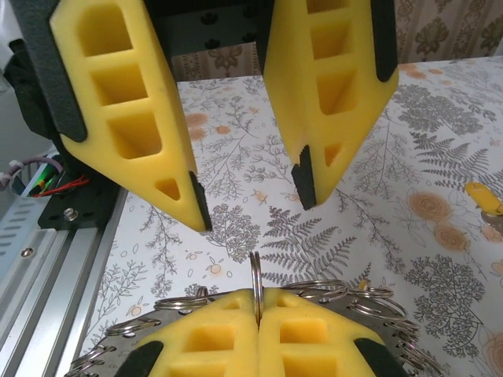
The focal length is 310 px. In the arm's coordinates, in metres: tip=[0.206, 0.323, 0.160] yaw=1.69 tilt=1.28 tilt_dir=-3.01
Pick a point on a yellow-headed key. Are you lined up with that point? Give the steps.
Yellow-headed key: pixel (482, 196)
Where the gripper would land if lowered vertically: below the image
Offset right in the image ≈ 0.232 m
Offset up in the image ≈ 0.180 m
Image right, in the arm's axes = (cos(yaw), sin(yaw)) = (cos(1.69), sin(1.69)) = (-0.119, 0.993)
Image up, in the arm's axes = (-sin(yaw), cos(yaw)) = (-0.993, -0.119)
Move = offset right × image right + offset up × image up = 0.232 × (-0.119, 0.993) + 0.180 × (-0.993, -0.119) = (-0.206, 0.209) m
New position = tip + move = (0.206, 0.323) + (-0.206, 0.209) = (0.000, 0.532) m
Distance to move = √((-0.206)² + 0.209²) = 0.293 m
Lined up (within 0.02 m)? 0.293 ≥ 0.02, so no
